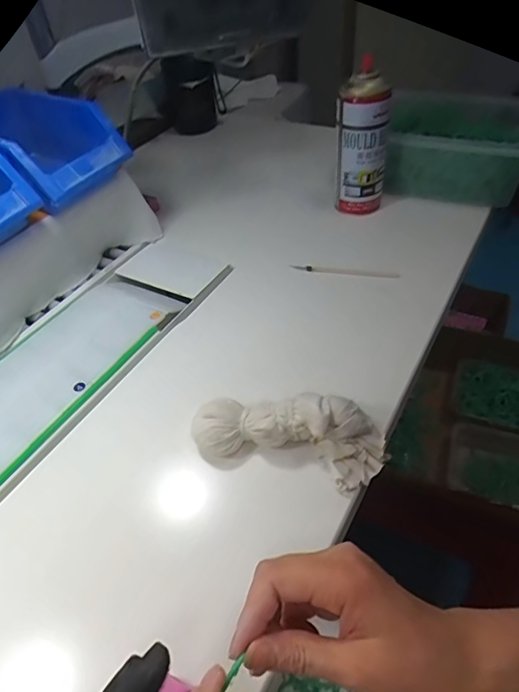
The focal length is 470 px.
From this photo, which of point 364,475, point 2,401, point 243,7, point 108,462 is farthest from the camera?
point 108,462

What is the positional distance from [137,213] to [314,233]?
273 mm

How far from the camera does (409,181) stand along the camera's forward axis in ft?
2.303

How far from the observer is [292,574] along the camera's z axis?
24.5 centimetres

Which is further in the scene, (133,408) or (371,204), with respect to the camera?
(133,408)

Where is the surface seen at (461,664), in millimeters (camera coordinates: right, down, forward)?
(99, 157, 233)

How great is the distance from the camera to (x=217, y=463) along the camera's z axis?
404 mm

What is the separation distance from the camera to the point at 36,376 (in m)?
0.468

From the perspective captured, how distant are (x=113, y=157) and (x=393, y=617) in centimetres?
51.0

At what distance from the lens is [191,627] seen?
0.704m

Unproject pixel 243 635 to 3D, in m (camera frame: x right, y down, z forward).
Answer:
(-0.008, 0.147, 0.241)

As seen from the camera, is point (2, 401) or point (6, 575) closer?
point (2, 401)

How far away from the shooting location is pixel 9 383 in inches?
18.37

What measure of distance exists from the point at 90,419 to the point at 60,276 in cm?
23.9

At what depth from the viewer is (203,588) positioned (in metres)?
0.725

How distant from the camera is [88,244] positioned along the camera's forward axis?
23.89 inches

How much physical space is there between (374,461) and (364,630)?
0.507 feet

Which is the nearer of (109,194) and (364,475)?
(364,475)

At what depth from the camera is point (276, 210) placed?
77.2 centimetres

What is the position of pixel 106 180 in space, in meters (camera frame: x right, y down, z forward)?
(-0.181, -0.196, 0.560)

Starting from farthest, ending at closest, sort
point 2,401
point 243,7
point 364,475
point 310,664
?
point 243,7, point 2,401, point 364,475, point 310,664

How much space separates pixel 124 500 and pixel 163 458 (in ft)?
0.275
